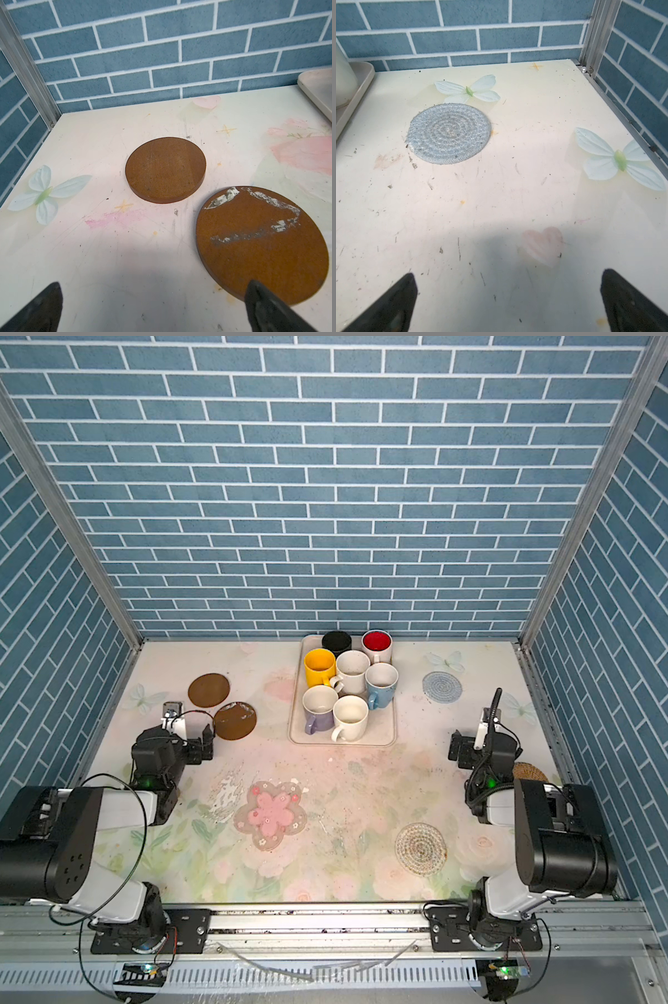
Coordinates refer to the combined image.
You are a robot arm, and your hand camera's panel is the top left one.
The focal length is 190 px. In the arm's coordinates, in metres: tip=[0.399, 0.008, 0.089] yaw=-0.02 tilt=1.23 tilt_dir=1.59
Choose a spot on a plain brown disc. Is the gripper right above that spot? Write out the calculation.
Plain brown disc: pixel (165, 169)
Spot straight below the gripper: (163, 321)
Offset right in the picture ≈ 0.011 m
Offset up in the picture ≈ 0.155 m
Picture right, in the arm's axes = (cos(yaw), sin(yaw)) = (cos(-0.02), sin(-0.02)) = (1.000, -0.020)
Picture up, in the arm's axes = (-sin(yaw), cos(yaw)) = (0.020, 1.000)
Move = offset right · picture right + offset up · picture up = 0.011 · (1.000, -0.020) + 0.155 · (0.020, 1.000) = (0.014, 0.155) m
New position = tip + move = (0.399, 0.008) + (0.014, 0.155) = (0.413, 0.163) m
Length of the move = √(0.014² + 0.155²) = 0.156 m
Lined up (within 0.02 m)? 0.156 ≥ 0.02, so no
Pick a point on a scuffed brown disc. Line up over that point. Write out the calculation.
Scuffed brown disc: pixel (262, 244)
Spot straight below the gripper: (163, 321)
Offset right in the picture ≈ 0.095 m
Offset up in the picture ≈ 0.049 m
Picture right, in the arm's axes = (cos(yaw), sin(yaw)) = (cos(-0.02), sin(-0.02)) = (1.000, -0.020)
Picture up, in the arm's axes = (-sin(yaw), cos(yaw)) = (0.020, 1.000)
Move = offset right · picture right + offset up · picture up = 0.095 · (1.000, -0.020) + 0.049 · (0.020, 1.000) = (0.096, 0.047) m
New position = tip + move = (0.399, 0.008) + (0.096, 0.047) = (0.495, 0.055) m
Length of the move = √(0.096² + 0.047²) = 0.107 m
Already lined up (within 0.02 m)? 0.107 ≥ 0.02, so no
